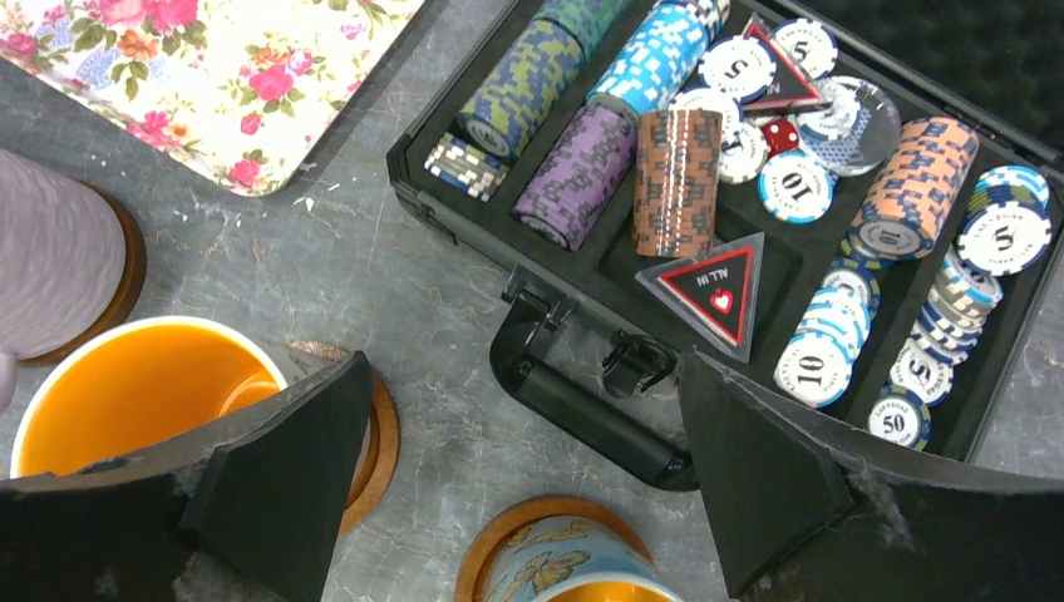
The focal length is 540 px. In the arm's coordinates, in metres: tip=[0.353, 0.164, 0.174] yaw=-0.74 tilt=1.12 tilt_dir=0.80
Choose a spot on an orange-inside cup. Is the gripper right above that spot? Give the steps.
Orange-inside cup: pixel (167, 373)
Where the gripper would land: (505, 399)
Gap right in the picture ≈ -0.139 m
Gap up in the picture ≈ 0.004 m
Picture right, in the arm's axes = (cos(yaw), sin(yaw)) = (cos(-0.74), sin(-0.74)) = (0.738, -0.674)
Picture up, in the arm's axes = (-sin(yaw), cos(yaw)) = (0.674, 0.738)
Move = gap right × picture right + gap up × picture up = -0.139 × (0.738, -0.674) + 0.004 × (0.674, 0.738) = (-0.100, 0.097) m
New position = tip + move = (0.353, 0.164) + (-0.100, 0.097) = (0.253, 0.261) m
Distance to move = √((-0.100)² + 0.097²) = 0.139 m
Lined up (within 0.02 m)? 0.139 ≥ 0.02, so no
